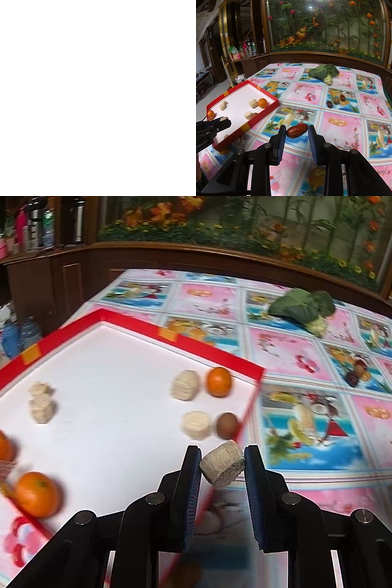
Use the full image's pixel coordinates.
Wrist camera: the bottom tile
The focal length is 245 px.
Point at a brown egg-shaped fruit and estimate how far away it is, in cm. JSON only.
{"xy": [227, 425], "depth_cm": 24.0}
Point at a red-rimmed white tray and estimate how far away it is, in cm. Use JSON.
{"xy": [126, 332], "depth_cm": 35.6}
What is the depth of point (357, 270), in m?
1.23
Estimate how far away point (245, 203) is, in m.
1.05
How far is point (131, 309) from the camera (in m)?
0.44
